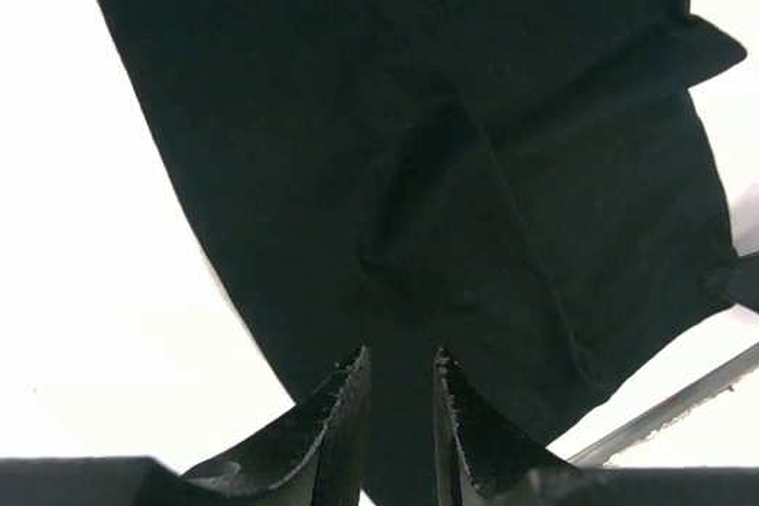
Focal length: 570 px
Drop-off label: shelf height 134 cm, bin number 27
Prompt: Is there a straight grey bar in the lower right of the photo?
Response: Yes, there is.

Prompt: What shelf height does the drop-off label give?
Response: 134 cm

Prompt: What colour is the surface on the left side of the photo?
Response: White

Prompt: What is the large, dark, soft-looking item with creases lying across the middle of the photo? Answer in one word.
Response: Cloth

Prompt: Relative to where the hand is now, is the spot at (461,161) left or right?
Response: Right

